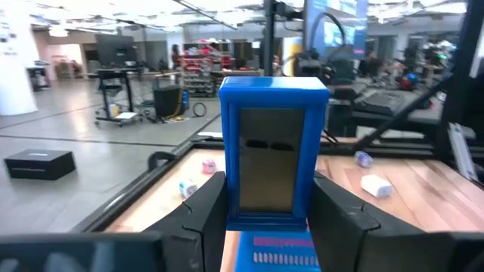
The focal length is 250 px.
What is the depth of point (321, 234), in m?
0.084
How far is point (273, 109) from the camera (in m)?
0.087
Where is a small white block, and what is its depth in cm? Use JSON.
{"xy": [375, 185], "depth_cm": 50.9}
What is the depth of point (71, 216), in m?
1.797
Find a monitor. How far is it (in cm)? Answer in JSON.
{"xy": [355, 30], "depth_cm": 130.2}
